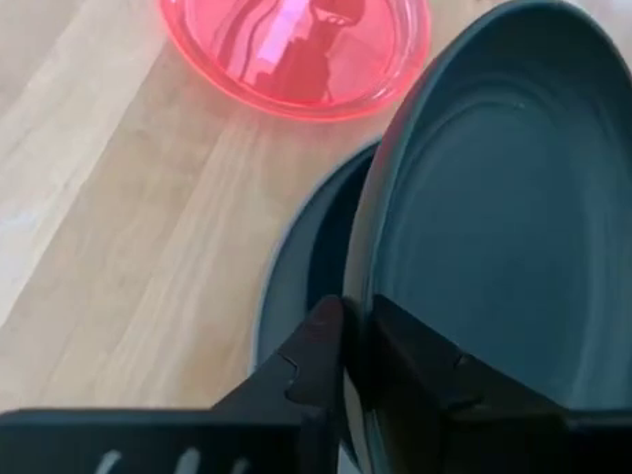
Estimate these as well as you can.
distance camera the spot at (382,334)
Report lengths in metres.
0.084 m.
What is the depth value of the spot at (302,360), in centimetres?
About 7.0 cm.
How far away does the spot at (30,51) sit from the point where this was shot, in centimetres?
It's 21.4 cm away.
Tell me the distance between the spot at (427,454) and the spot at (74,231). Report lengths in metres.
About 0.186 m, straight-line.
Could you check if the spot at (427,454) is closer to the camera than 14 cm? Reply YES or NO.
YES.
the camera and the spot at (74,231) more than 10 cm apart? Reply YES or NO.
YES.
